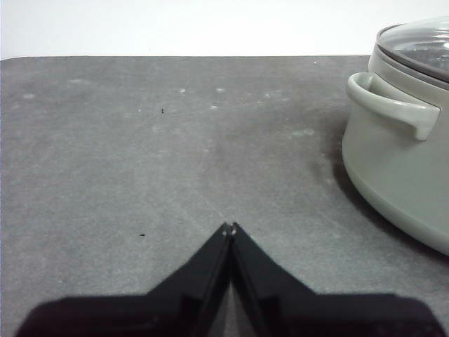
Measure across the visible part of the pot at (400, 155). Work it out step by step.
Physical size ≈ 20.1 cm
Edges: (395, 24), (395, 225)
Size in the image = 225 - 24 = 201 px
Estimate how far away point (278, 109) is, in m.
0.488
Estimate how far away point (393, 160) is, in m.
0.257
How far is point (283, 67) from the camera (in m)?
0.658
